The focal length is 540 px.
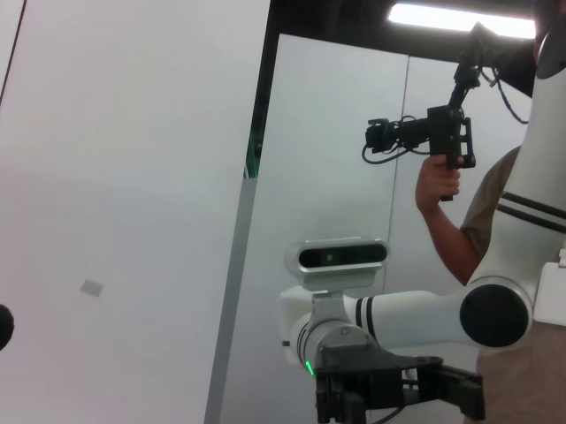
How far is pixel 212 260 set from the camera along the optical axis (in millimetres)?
863

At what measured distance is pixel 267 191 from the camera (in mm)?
1411

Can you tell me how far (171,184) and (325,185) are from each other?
0.645 meters

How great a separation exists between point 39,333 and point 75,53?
432mm

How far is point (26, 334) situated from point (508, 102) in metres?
1.211

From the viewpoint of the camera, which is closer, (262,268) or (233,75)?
(233,75)

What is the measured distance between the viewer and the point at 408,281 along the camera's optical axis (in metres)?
1.415

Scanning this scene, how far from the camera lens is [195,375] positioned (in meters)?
0.842

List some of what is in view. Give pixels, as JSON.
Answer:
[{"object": "person", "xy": [459, 239]}]

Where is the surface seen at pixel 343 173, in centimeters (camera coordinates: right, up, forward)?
(17.8, 11.1, 144.3)

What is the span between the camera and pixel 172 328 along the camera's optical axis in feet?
2.774

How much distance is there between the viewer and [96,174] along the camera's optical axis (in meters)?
0.844

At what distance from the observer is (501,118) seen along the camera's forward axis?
148.1cm

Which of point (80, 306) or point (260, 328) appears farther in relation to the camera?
point (260, 328)

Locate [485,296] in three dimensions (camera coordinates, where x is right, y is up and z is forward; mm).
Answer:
(267, -105, 696)

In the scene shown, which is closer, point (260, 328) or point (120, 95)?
point (120, 95)

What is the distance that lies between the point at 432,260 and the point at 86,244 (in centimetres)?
92.5

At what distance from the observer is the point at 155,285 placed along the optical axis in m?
0.848
